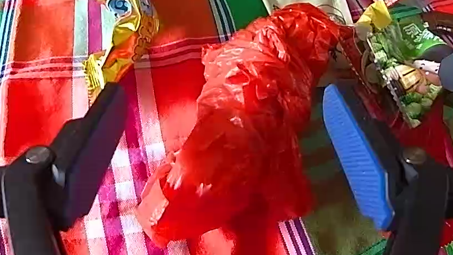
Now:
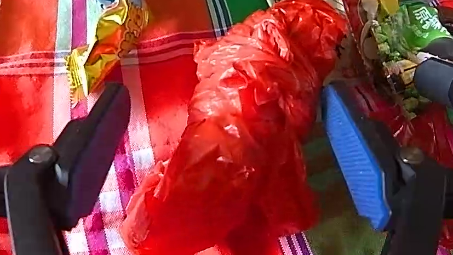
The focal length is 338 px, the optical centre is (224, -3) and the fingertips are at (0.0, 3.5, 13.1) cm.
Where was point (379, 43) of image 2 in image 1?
[375, 51]
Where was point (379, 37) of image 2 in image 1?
[374, 45]
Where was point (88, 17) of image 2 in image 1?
[103, 25]
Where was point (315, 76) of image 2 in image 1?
[310, 76]
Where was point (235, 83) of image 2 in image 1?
[239, 80]
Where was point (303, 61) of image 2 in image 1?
[299, 62]
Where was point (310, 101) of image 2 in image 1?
[305, 98]
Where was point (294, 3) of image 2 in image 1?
[291, 11]
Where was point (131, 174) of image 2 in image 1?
[144, 165]
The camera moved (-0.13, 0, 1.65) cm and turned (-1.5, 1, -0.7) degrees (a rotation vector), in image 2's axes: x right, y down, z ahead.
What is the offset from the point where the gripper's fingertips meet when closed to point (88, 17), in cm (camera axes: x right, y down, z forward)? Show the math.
Same point in image 1: (103, 25)
Lens distortion: small
With the camera's turn undone = (103, 25) rotated by (1.5, -1, 0.7) degrees = (96, 15)
Disparity in x = 96 − 88 = 8 px, too small to triangulate
Depth by eye ≈ 16.9 cm
Right of the camera ≈ -7.2 cm
Down from the camera ≈ 1.1 cm
Offset = (right, down, depth) − fingertips = (-7.2, 1.1, 16.9) − (0.0, 3.5, 13.1) = (-7.2, -2.4, 3.8) cm
Between the fingers? no
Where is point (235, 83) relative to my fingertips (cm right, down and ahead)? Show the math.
Same point in image 1: (239, 80)
Lens distortion: small
With the camera's turn undone = (239, 80) rotated by (1.5, -1, 0.7) degrees = (232, 71)
Disparity in y = 71 − 83 = -12 px
Pixels from centre = 71 − (-3) = 74 px
Depth = (focal length × move down − pixels from centre × move ahead) / disparity = (338 × 0 − 74 × 1.65) / (-12) = (0 − 122.1) / (-12) = -122.1 / (-12) = 10.2 cm
Right of the camera = (x − centre x) × depth / focal length = (235 − 224) × 10.2 / 338 = 0.3 cm
Down from the camera = (y − centre y) × depth / focal length = (83 − (-3)) × 10.2 / 338 = 2.6 cm
Offset = (right, down, depth) − fingertips = (0.3, 2.6, 10.2) − (0.0, 3.5, 13.1) = (0.3, -0.9, -2.9) cm
Between the fingers? maybe
